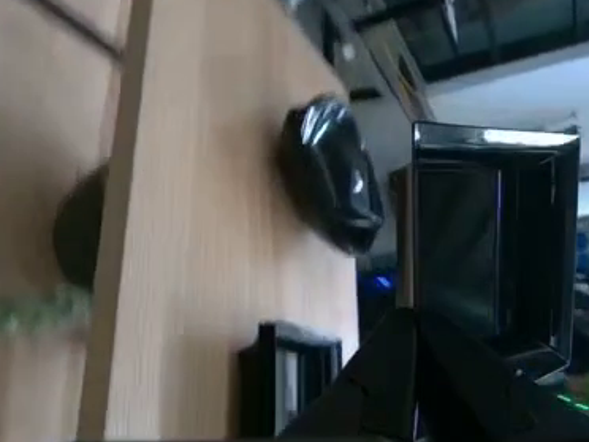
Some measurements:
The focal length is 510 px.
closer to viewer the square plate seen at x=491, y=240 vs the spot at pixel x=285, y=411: square plate seen at x=491, y=240
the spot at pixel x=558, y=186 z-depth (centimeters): 12
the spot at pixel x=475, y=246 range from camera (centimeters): 12
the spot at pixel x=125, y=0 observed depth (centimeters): 42
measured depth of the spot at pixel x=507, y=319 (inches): 5
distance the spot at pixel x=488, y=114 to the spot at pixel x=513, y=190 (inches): 215
